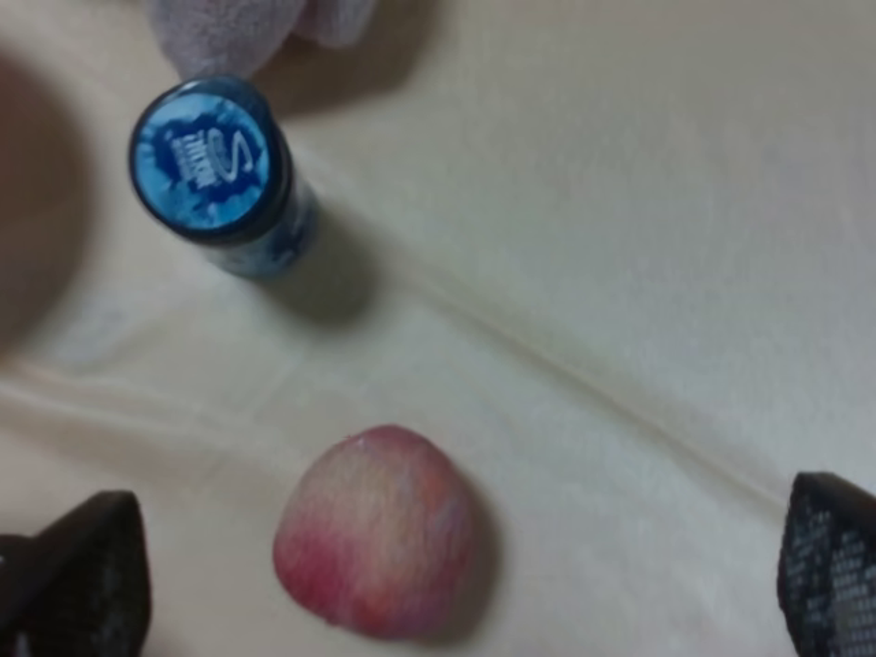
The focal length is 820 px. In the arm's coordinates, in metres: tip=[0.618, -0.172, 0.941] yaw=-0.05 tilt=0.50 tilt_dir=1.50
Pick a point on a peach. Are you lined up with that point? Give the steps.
Peach: at (377, 531)
Where the gripper would land: (443, 474)
Offset right in the picture ≈ -0.021 m
Offset up in the picture ≈ -0.017 m
Picture right, in the arm's axes = (cos(yaw), sin(yaw)) = (cos(-0.05), sin(-0.05)) = (0.999, -0.050)
Picture up, in the arm's axes = (-sin(yaw), cos(yaw)) = (0.050, 0.999)
Move = offset right * picture right + offset up * picture up = -0.021 * (0.999, -0.050) + (-0.017) * (0.050, 0.999) = (-0.022, -0.016) m
New position = tip + move = (0.618, -0.172) + (-0.022, -0.016) = (0.596, -0.188) m
Distance to move = sqrt((-0.022)^2 + (-0.016)^2) = 0.027 m
Lined up (within 0.02 m)? 0.027 >= 0.02, so no
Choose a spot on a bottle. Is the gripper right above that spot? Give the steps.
Bottle: at (214, 166)
Where the gripper would land: (443, 474)
Offset right in the picture ≈ -0.070 m
Offset up in the picture ≈ 0.096 m
Picture right, in the arm's axes = (cos(yaw), sin(yaw)) = (cos(-0.05), sin(-0.05)) = (0.999, -0.050)
Picture up, in the arm's axes = (-sin(yaw), cos(yaw)) = (0.050, 0.999)
Move = offset right * picture right + offset up * picture up = -0.070 * (0.999, -0.050) + 0.096 * (0.050, 0.999) = (-0.065, 0.099) m
New position = tip + move = (0.618, -0.172) + (-0.065, 0.099) = (0.553, -0.073) m
Distance to move = sqrt((-0.065)^2 + 0.099^2) = 0.118 m
Lined up (within 0.02 m)? 0.118 >= 0.02, so no
